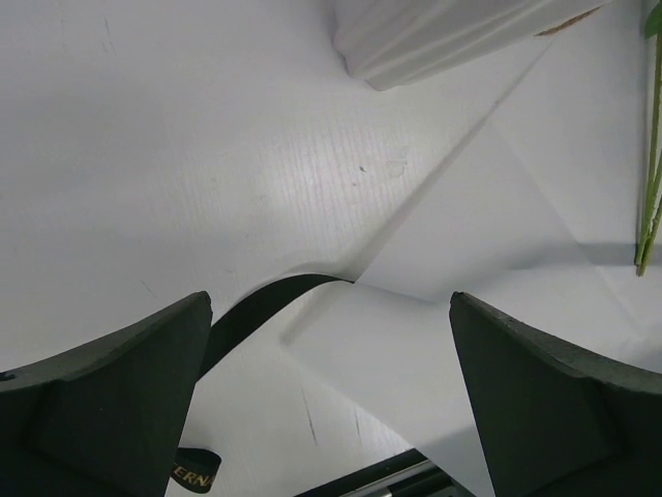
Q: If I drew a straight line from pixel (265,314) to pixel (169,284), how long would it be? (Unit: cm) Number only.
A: 7.3
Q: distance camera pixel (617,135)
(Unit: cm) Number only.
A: 38.2
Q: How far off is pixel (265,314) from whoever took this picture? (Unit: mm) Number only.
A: 312
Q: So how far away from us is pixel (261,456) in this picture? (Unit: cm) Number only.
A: 33.8
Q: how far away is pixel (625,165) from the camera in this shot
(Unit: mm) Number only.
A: 393
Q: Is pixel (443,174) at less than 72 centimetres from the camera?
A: yep
